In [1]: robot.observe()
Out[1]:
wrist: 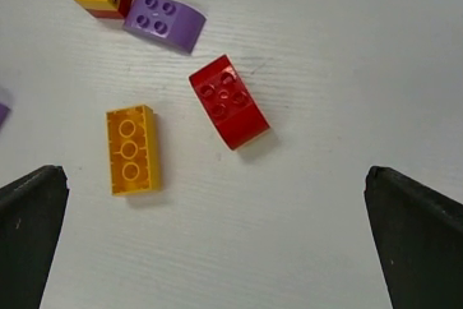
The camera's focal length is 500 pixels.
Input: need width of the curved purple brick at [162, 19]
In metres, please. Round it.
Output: roughly 0.03 m
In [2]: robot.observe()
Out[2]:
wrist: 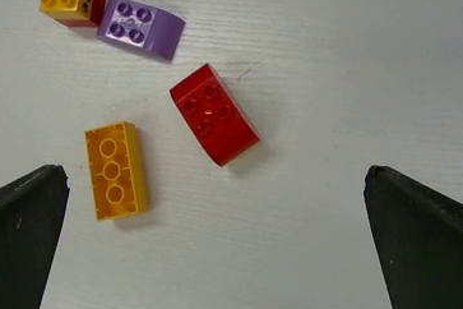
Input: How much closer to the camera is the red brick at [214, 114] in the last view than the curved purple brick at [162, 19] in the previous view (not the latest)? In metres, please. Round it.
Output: 0.07 m
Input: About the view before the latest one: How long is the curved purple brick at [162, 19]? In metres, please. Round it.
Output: roughly 0.06 m
